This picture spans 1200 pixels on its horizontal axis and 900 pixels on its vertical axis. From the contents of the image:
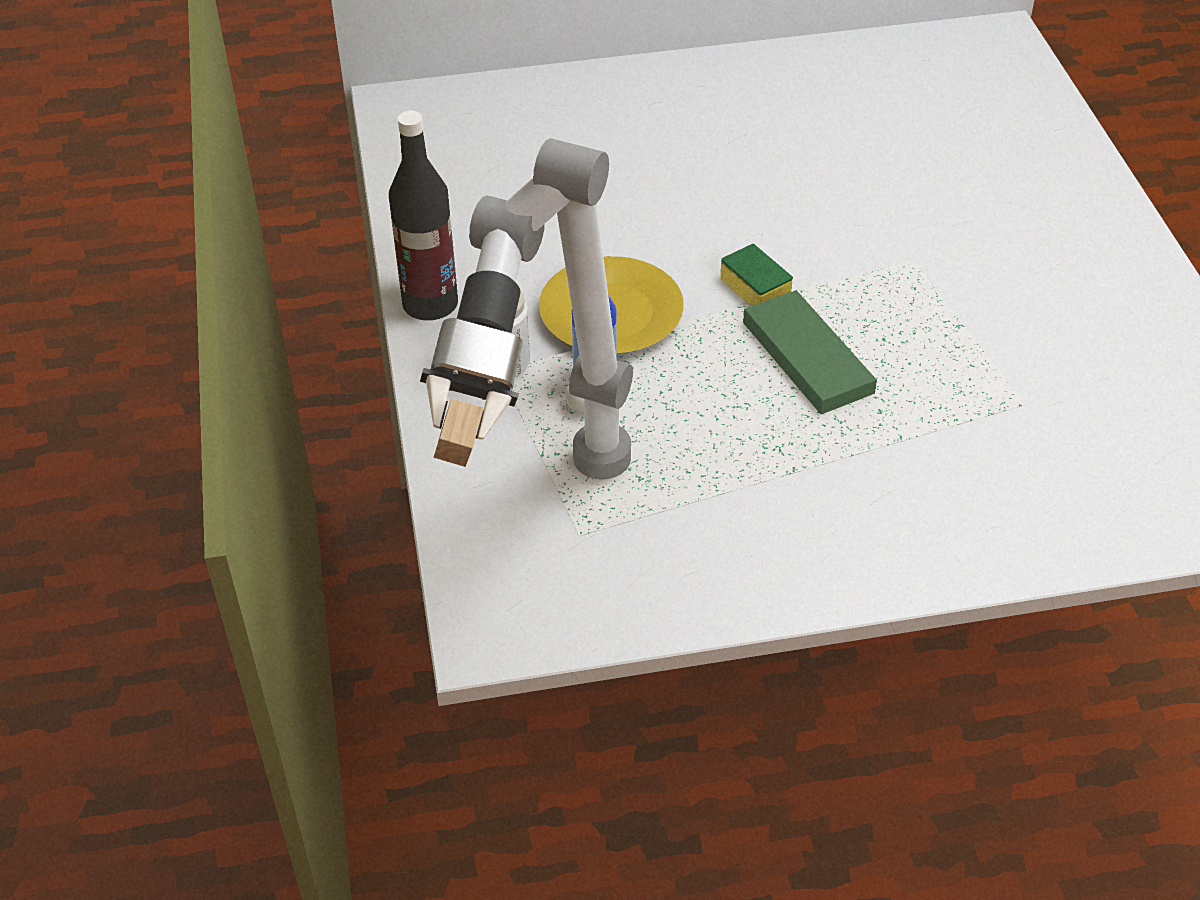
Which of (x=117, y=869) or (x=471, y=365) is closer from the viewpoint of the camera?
(x=471, y=365)

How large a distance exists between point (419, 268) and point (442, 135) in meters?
0.42

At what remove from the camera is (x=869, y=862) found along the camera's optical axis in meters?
2.73

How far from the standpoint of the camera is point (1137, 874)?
270.9 centimetres

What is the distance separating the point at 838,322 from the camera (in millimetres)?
2226

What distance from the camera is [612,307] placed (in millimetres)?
2060

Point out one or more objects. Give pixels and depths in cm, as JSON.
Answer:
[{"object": "block", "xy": [458, 432], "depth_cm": 154.9}, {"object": "sponge", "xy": [754, 275], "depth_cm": 223.5}]

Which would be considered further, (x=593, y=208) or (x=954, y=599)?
(x=954, y=599)

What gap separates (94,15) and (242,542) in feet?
10.30

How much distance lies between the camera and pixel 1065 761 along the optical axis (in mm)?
2856

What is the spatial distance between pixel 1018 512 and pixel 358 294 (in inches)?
79.88

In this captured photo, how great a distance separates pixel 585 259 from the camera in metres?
1.74

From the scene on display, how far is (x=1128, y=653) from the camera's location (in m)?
3.01

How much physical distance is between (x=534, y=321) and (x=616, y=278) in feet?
0.44

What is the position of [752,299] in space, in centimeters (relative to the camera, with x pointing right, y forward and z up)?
(20.4, 223.6, 20.2)

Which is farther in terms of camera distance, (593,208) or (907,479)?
(907,479)

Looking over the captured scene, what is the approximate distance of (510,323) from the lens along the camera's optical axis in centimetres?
162.2

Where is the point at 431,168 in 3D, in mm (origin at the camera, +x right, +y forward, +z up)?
(-212, 2096, 354)
